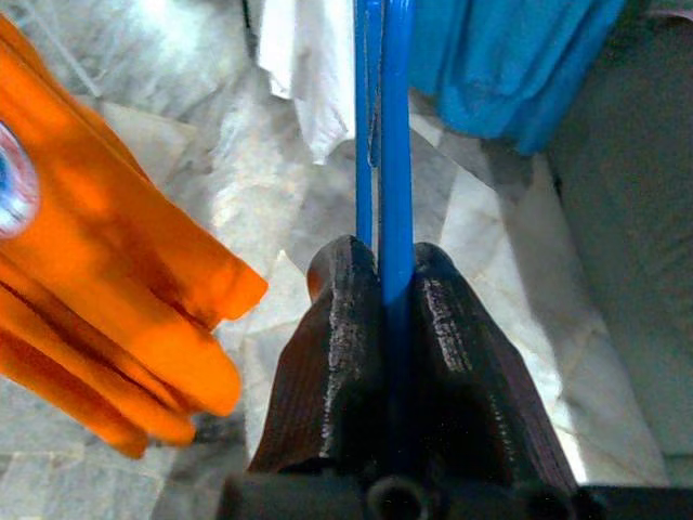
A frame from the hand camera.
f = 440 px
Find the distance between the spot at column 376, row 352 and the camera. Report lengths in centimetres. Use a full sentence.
In this image, the depth of the spot at column 376, row 352 is roughly 6.2 centimeters.

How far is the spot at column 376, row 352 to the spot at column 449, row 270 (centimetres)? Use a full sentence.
Taking depth into account, the spot at column 376, row 352 and the spot at column 449, row 270 are 2.2 centimeters apart.

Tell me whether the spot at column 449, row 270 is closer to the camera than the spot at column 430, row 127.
Yes.

